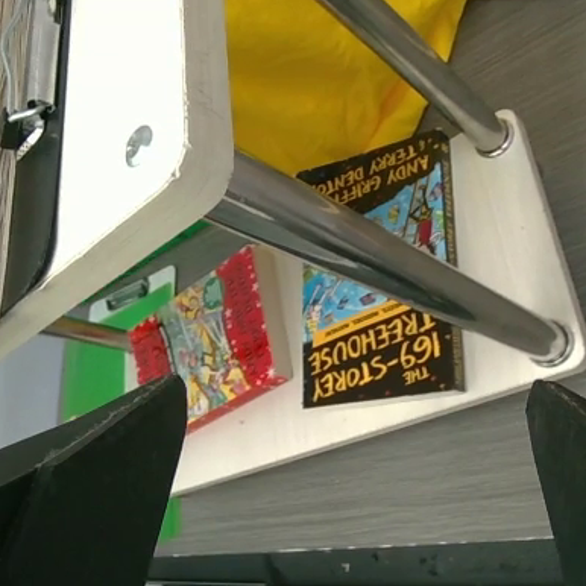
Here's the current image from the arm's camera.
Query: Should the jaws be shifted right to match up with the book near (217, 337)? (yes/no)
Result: no
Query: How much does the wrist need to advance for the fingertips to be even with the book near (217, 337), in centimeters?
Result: 25.6 centimetres ahead.
